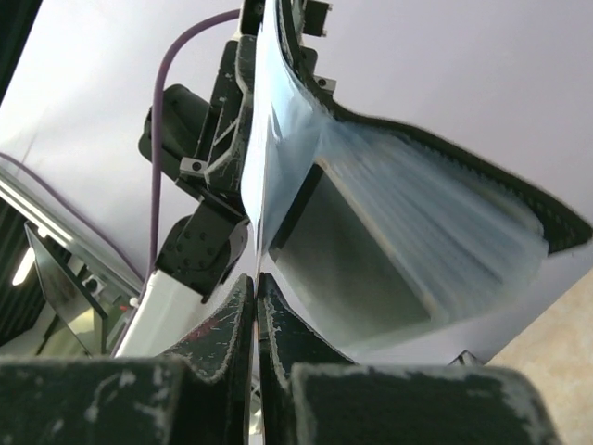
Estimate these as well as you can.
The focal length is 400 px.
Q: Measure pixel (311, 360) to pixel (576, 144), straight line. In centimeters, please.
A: 62.8
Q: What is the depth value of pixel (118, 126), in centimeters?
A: 68.0
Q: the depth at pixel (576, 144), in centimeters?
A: 56.2
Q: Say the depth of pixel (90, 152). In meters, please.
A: 0.704
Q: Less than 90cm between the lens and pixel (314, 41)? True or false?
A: true
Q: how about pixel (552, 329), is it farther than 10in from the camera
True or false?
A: true
